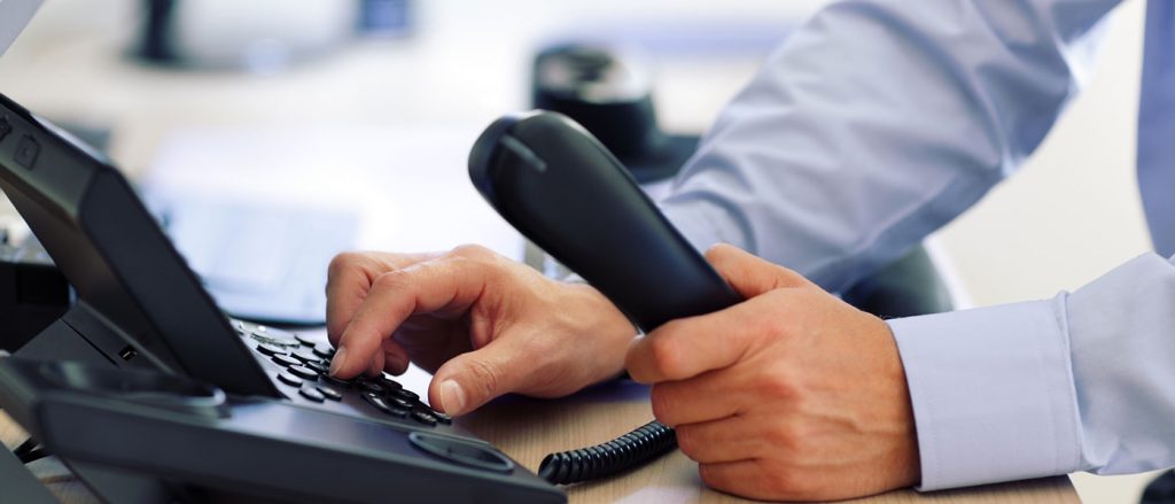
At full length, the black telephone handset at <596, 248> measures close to seventeen centimetres.
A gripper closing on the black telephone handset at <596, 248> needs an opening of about six centimetres.
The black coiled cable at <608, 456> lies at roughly one hundred five centimetres from the camera.
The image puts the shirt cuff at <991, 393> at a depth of one hundred four centimetres.
